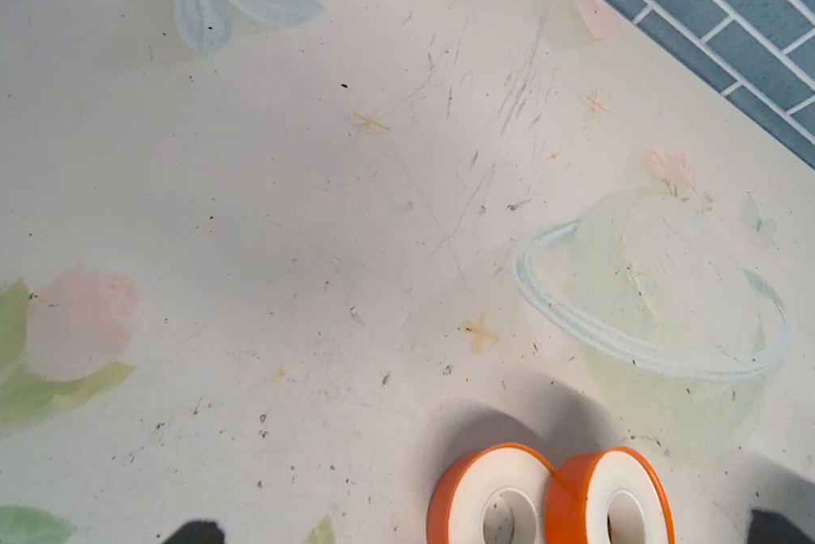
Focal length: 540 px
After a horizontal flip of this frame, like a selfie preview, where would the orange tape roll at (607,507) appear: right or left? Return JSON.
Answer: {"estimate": "left"}
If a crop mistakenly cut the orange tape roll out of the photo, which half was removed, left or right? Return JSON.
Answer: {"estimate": "right"}
